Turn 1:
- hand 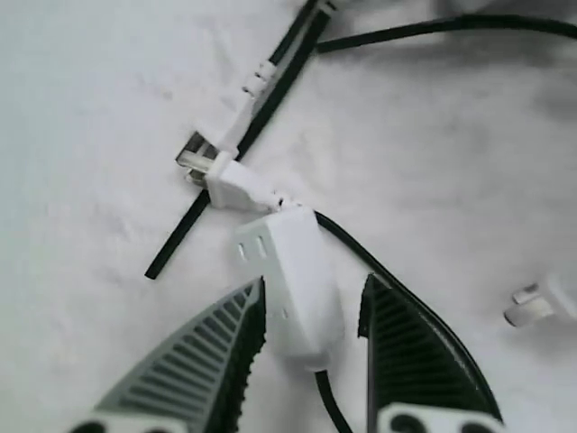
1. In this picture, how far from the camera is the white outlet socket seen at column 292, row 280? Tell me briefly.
Roughly 0.145 m from the viewpoint.
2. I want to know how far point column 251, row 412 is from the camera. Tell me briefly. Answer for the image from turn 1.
Depth: 0.170 m.
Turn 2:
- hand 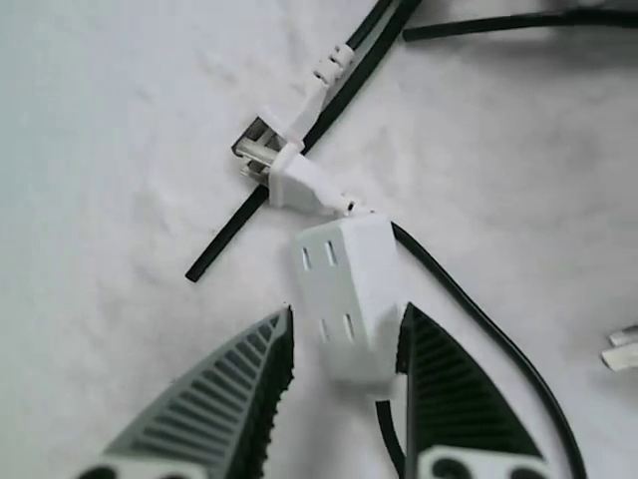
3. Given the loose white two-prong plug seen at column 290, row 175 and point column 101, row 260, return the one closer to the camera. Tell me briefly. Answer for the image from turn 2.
It looks like the loose white two-prong plug seen at column 290, row 175 is nearer.
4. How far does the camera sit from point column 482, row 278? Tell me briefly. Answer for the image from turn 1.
It's 0.140 m away.
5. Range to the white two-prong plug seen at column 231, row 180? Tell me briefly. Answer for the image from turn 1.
I'd say 0.160 m.
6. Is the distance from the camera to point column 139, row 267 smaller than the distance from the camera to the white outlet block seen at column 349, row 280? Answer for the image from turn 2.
Nope
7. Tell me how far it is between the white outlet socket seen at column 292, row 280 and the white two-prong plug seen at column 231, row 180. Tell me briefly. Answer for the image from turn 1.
My estimate is 0.047 m.
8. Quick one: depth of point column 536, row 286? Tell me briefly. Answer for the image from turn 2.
About 0.139 m.
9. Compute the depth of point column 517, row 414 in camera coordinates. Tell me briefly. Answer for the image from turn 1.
I'd say 0.135 m.
